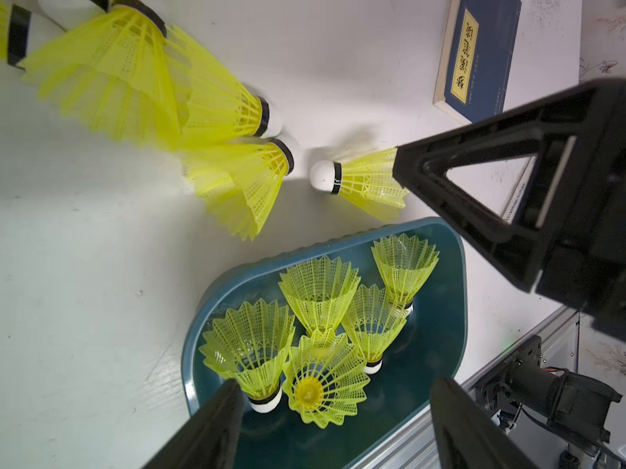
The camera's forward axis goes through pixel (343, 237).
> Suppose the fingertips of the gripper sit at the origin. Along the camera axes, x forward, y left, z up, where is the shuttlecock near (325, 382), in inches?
(4.8, 0.5, -2.3)
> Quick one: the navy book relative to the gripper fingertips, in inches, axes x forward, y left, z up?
(9.1, -6.6, 11.0)
